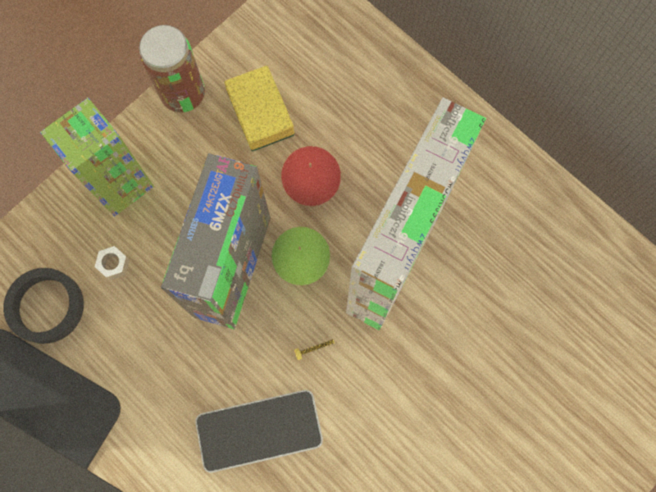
Taking 20 in as the threshold, is the box at (411, 212) beyond it from the camera? Yes or no? Yes
What is the depth value of the nut at (105, 257) in inches? Round it. 41 in
Estimate depth: pixel (621, 331). Give it in inches. Round it. 40 in
Quick one: depth of pixel (577, 334) in inches? Round it. 40 in
Order pixel (289, 10) and pixel (202, 312) by distance to the camera: which is closest? Pixel (202, 312)
please estimate depth for pixel (159, 16)
Give it in inches. Round it. 77 in
